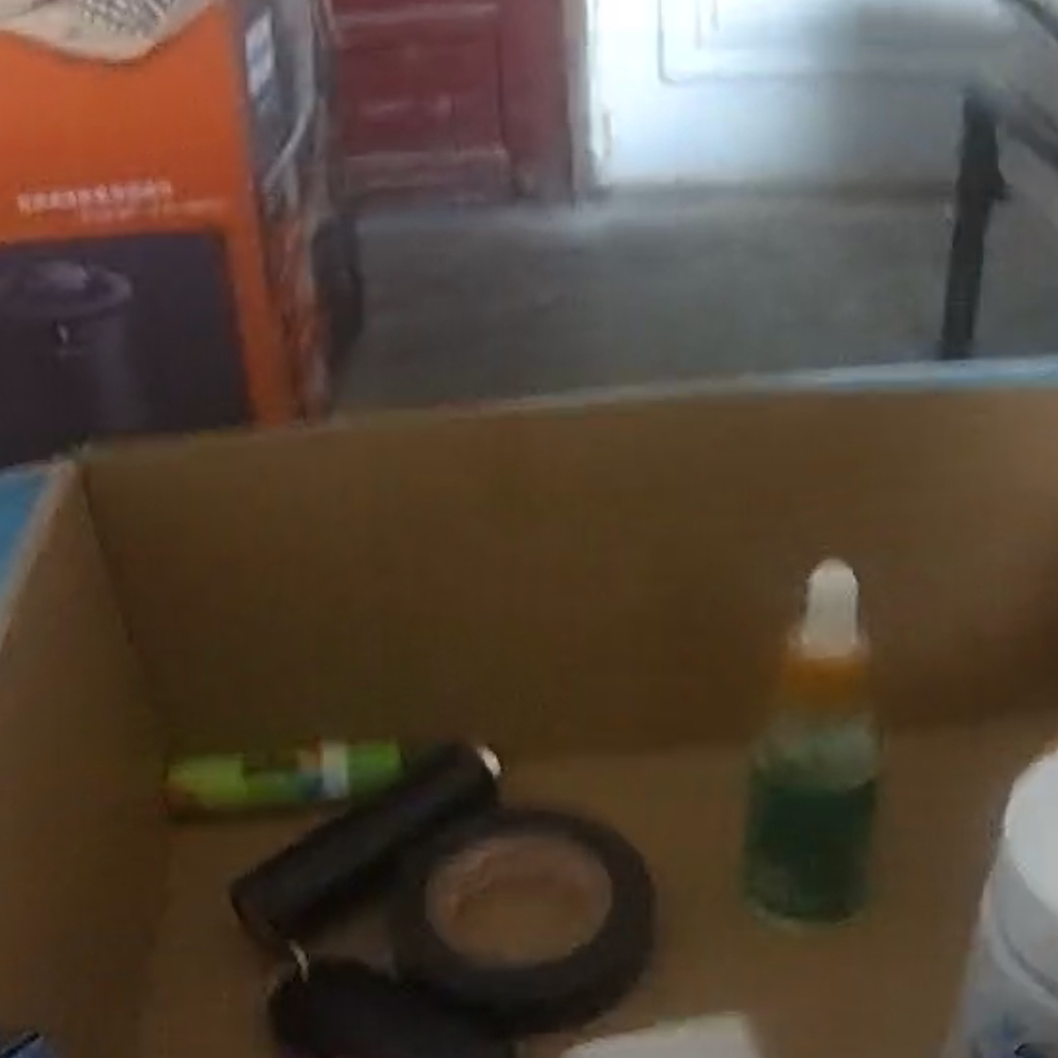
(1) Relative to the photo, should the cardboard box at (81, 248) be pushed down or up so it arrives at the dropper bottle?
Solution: down
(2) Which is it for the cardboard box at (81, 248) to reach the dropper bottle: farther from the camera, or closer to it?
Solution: closer
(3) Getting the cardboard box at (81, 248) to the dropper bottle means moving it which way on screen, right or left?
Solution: right
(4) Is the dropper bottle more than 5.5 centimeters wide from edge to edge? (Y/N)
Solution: N
